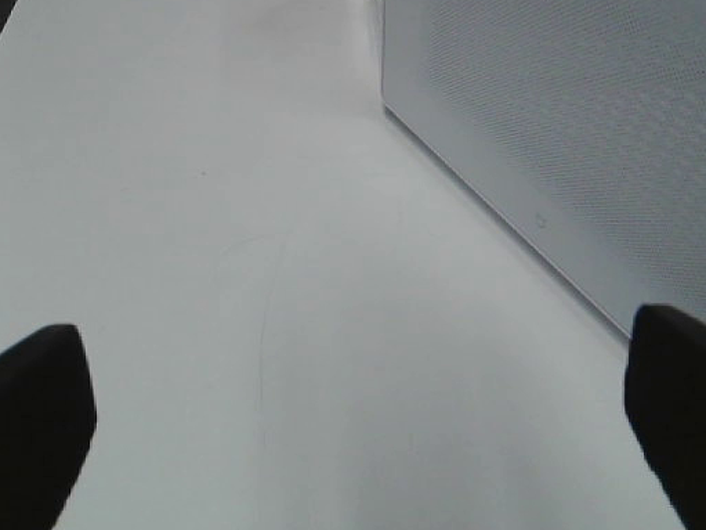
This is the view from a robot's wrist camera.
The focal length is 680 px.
Compute the depth of the spot at 187,208 in camera coordinates. Measure in millimeters. Digits only. 472
If you stretched a string from the spot at 434,17 straight to the spot at 202,363, how long would it be (millimeters)? Digits only. 252
Work out how far the spot at 563,348 is from the spot at 464,299. Measure in millimeters. Digits only. 63
